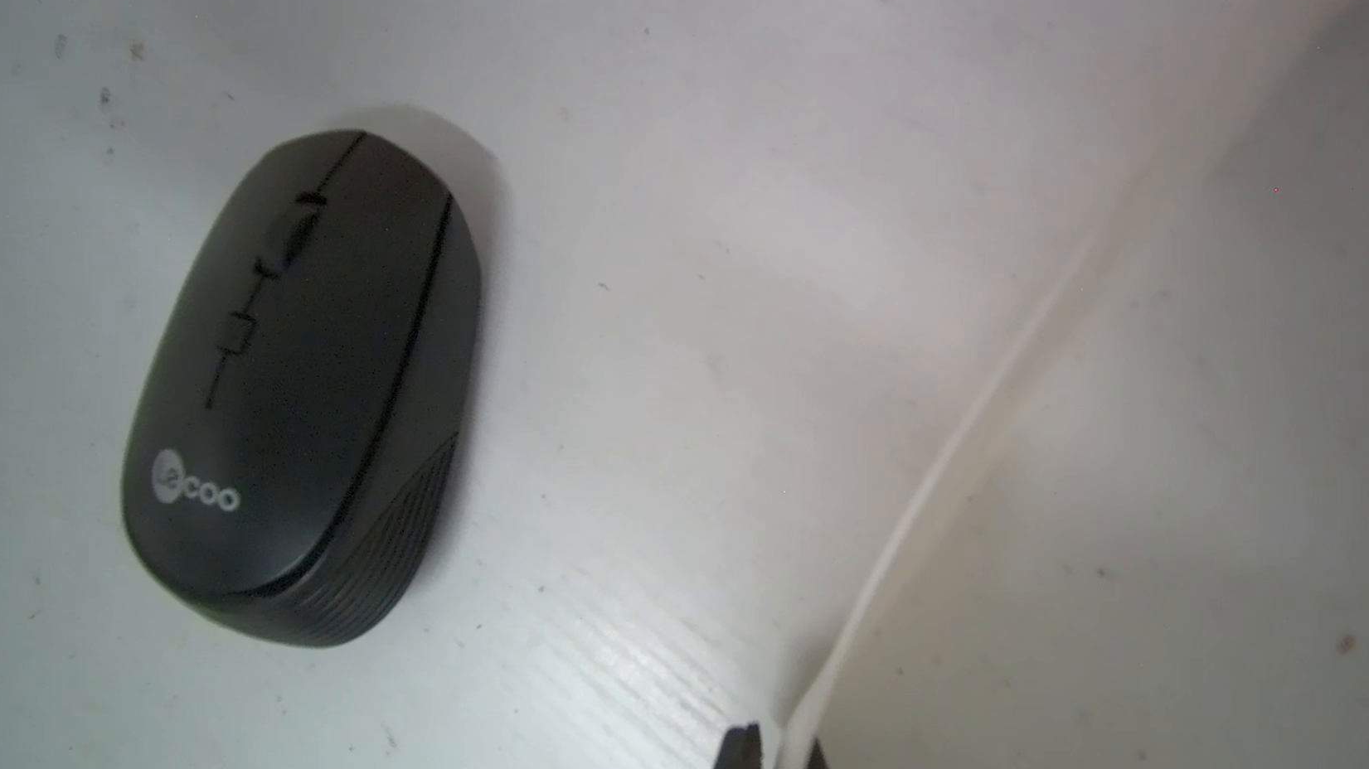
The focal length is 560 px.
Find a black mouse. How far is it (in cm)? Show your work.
Pixel: (301, 404)
Opposite edges: (229, 625), (396, 146)
Size in the image = √((396 - 229)² + (625 - 146)²) = 507 px
True size ≈ 8.7 cm
Distance from the camera = focal length × true size / size in the image = 560 × 8.7 / 507 = 9.6 cm
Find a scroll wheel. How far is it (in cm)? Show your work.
Pixel: (290, 231)
Opposite edges: (266, 273), (304, 204)
Size in the image = √((304 - 266)² + (273 - 204)²) = 79 px
True size ≈ 1.3 cm
Distance from the camera = focal length × true size / size in the image = 560 × 1.3 / 79 = 9.2 cm
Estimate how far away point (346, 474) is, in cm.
9.8
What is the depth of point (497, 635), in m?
0.12
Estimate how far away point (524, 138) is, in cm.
11.5
